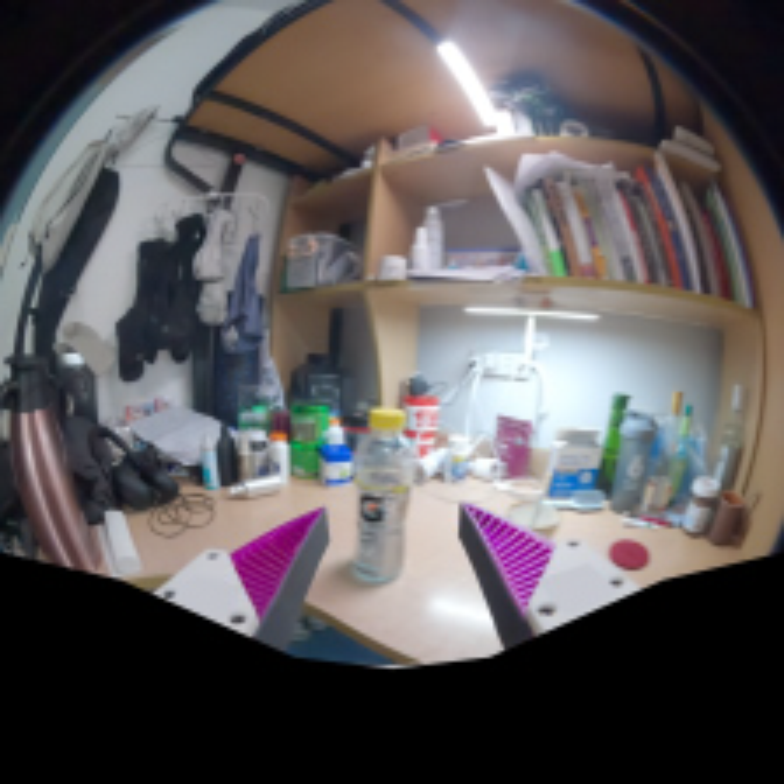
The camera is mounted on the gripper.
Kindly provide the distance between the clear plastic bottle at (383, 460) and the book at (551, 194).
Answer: 639 millimeters
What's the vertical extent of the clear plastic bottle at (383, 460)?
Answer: 220 millimeters
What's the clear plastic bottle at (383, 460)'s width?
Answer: 58 millimeters
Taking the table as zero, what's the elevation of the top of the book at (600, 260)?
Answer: 688 millimeters
